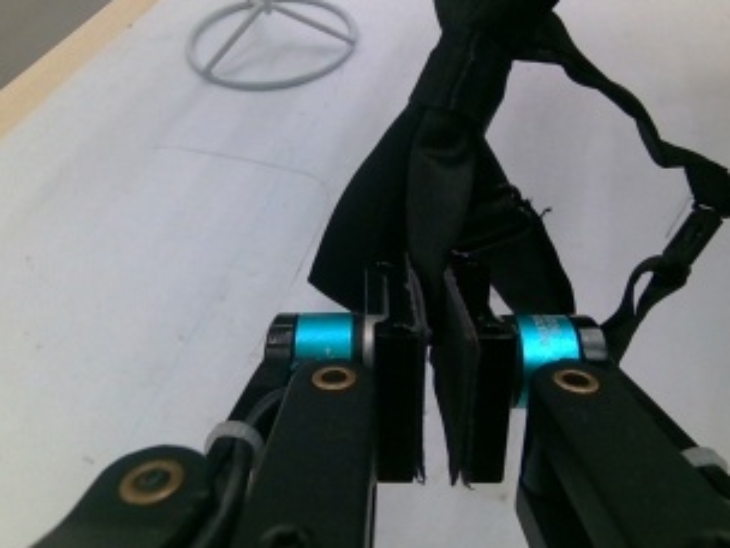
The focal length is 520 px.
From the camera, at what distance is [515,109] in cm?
35.7

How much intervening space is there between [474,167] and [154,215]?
10.50 inches

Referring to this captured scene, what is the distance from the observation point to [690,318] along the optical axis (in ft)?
0.835

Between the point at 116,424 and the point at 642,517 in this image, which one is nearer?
the point at 642,517

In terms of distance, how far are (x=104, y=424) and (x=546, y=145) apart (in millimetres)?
295

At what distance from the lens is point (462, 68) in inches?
3.35

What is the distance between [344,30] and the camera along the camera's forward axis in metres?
0.427

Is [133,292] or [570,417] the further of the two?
[133,292]

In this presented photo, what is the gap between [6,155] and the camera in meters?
0.349

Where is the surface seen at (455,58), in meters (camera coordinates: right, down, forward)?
(0.015, -0.036, 0.086)

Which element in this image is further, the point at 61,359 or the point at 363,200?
the point at 61,359

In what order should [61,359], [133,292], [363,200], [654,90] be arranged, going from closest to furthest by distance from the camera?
[363,200], [61,359], [133,292], [654,90]

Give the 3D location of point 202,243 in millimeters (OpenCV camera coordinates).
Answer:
(-91, -17, 295)

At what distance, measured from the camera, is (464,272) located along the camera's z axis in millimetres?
86

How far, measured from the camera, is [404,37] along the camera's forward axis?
0.417 meters

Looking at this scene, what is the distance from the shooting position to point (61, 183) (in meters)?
0.330

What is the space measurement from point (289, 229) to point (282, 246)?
0.013 meters

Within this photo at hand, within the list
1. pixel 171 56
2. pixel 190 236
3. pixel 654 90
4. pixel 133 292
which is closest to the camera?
pixel 133 292

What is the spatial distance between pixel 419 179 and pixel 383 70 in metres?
0.332

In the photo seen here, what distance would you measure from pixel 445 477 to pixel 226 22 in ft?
1.315

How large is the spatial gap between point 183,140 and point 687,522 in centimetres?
35.8

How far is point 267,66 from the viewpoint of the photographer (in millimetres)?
398

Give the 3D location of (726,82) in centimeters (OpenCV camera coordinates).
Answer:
(26.1, -13.8, 36.8)
